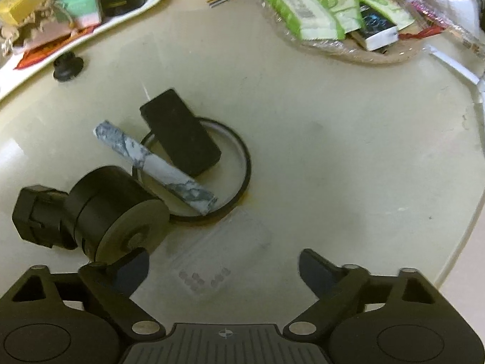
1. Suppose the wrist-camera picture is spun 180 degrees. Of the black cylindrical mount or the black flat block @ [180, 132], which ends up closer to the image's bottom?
The black flat block
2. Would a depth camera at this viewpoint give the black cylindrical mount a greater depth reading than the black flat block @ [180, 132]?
No
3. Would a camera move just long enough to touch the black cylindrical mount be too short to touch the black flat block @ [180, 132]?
Yes
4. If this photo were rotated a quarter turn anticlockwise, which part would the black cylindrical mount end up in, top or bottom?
Bottom
